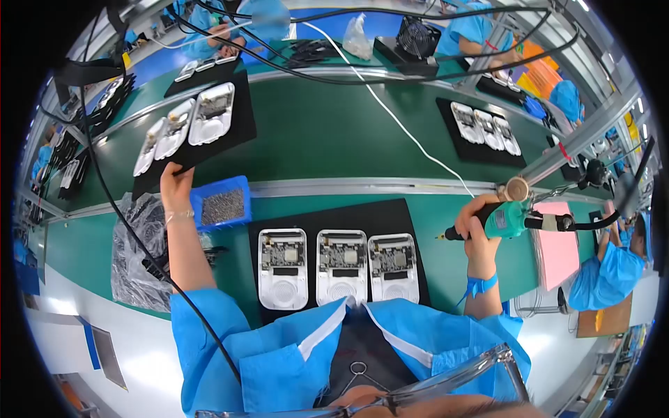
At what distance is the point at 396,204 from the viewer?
0.457 meters

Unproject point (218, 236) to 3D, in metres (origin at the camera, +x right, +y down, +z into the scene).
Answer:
(-0.269, 0.033, 0.419)

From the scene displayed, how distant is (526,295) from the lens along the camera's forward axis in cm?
107.9

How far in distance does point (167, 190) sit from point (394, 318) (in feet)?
1.460

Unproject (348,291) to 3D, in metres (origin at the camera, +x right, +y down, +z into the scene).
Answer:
(0.015, 0.132, 0.392)

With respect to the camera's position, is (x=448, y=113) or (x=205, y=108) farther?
(x=448, y=113)

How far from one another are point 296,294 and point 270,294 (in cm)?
5.2

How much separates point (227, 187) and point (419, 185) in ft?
1.490

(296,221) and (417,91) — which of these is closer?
(296,221)

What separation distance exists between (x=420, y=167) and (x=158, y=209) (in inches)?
30.95

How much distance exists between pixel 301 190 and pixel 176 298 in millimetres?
336

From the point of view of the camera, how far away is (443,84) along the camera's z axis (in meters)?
0.610

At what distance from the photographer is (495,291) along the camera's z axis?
0.292 meters

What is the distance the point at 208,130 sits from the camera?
1.091 feet

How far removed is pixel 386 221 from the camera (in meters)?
0.434

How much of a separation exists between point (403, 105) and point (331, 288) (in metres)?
0.581

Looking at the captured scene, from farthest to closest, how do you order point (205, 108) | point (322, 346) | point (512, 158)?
point (512, 158), point (205, 108), point (322, 346)

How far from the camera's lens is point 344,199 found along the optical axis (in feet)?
1.489

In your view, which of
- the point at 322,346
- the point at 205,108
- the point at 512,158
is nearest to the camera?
the point at 322,346

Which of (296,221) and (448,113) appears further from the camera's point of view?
(448,113)

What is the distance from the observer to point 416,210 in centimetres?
46.3

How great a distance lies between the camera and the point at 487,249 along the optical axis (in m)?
0.243

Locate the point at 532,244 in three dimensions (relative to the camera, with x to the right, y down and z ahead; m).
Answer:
(0.589, 0.072, 0.457)
